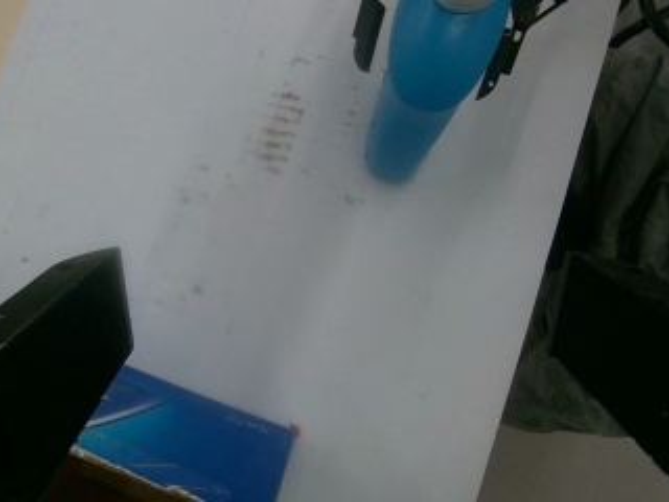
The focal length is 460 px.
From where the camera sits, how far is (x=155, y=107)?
384 mm

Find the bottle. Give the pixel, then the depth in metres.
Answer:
(423,95), 0.231 metres

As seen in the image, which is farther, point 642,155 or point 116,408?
point 642,155

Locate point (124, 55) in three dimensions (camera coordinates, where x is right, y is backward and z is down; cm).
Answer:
(-18.9, -39.0, -17.5)

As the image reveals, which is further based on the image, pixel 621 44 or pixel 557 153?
pixel 621 44

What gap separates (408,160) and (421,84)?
0.092 meters

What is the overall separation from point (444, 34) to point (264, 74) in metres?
0.215

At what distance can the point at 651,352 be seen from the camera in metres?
0.076

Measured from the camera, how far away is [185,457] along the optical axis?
0.770 feet

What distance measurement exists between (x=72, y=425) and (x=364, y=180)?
1.070 ft

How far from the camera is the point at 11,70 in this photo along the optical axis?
0.387 meters

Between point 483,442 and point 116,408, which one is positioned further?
point 483,442

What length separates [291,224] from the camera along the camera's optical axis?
374 millimetres

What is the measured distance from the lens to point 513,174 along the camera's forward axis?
0.382 metres

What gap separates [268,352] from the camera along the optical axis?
36.1 cm

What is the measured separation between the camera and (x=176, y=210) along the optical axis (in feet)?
1.226

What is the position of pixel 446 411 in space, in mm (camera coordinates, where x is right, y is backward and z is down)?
(85, -359, 124)

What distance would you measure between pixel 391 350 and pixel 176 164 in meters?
0.237
